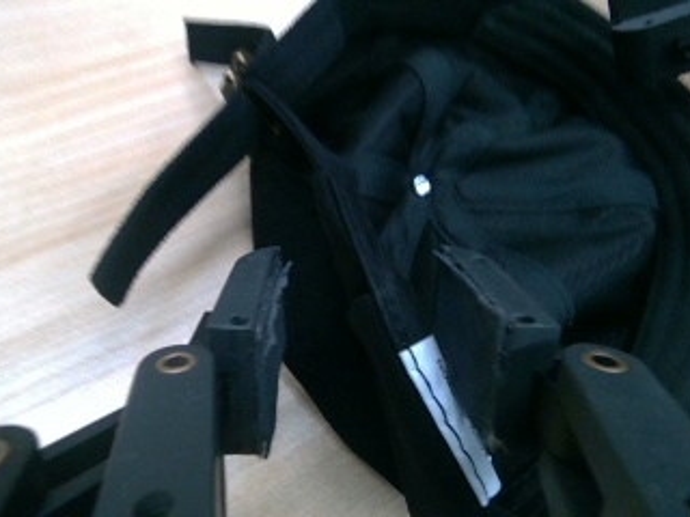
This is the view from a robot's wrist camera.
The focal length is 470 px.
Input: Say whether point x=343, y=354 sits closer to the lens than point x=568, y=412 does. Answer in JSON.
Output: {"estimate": false}
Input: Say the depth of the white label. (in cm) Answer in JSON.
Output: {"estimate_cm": 8.3}
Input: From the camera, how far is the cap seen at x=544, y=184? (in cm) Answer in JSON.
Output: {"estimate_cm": 17.0}
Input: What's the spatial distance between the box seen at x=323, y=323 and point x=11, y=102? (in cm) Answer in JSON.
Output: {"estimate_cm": null}
